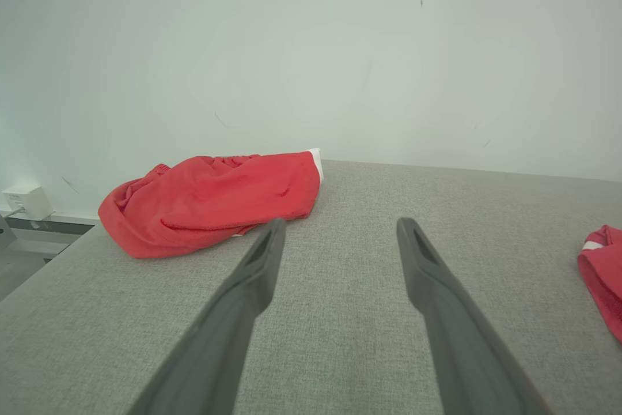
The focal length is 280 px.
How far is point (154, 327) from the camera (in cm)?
20.2
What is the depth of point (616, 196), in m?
0.38
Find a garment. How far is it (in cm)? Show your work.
Pixel: (197, 202)
Endpoints: (102, 224), (321, 176)
Apparent size = √((321 - 102)² + (224 - 176)²) = 224 px
Physical size ≈ 22.3 cm
Distance = focal length × physical size / apparent size = 280 × 22.3 / 224 = 27.9 cm
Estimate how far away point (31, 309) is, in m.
0.22
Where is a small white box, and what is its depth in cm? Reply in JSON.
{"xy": [39, 211], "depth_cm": 75.2}
